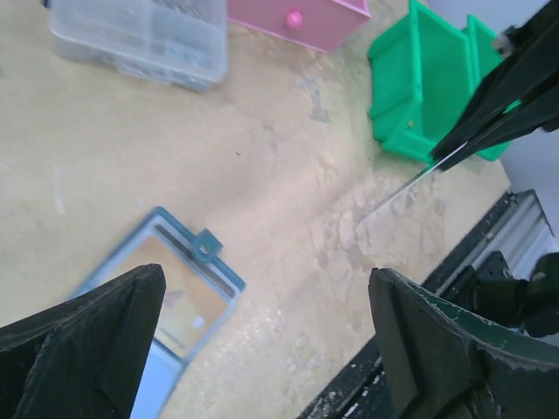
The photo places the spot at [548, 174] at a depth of 660 millimetres.
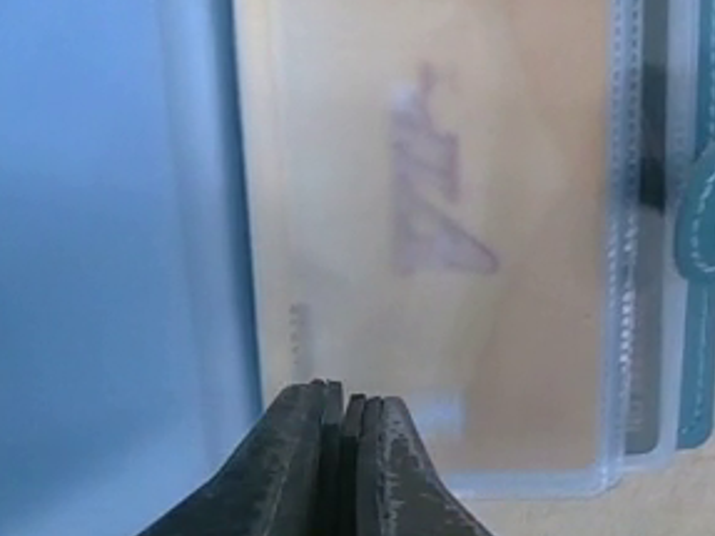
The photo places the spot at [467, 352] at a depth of 174 millimetres.
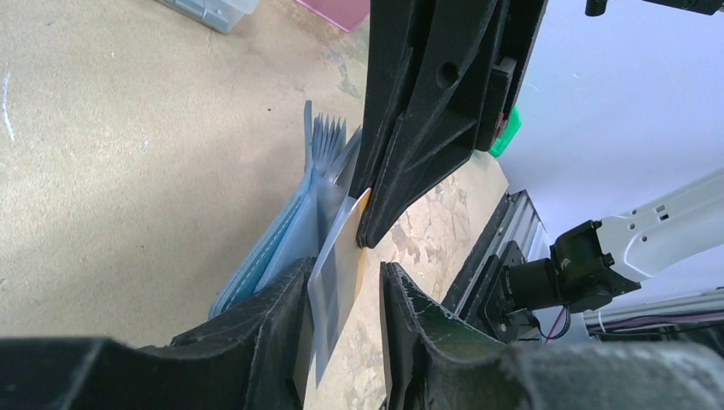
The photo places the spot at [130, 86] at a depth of 219 millimetres.
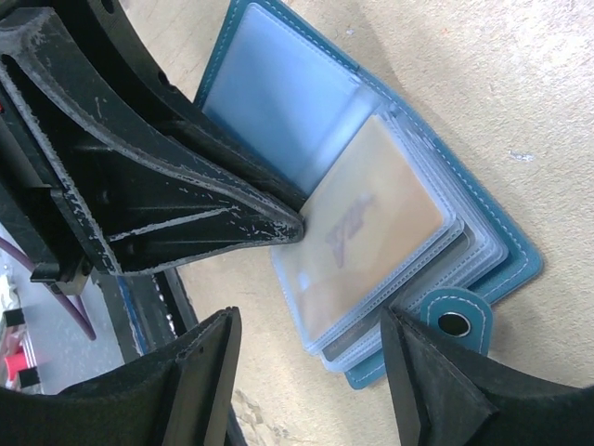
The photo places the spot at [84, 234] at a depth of 153 millimetres.
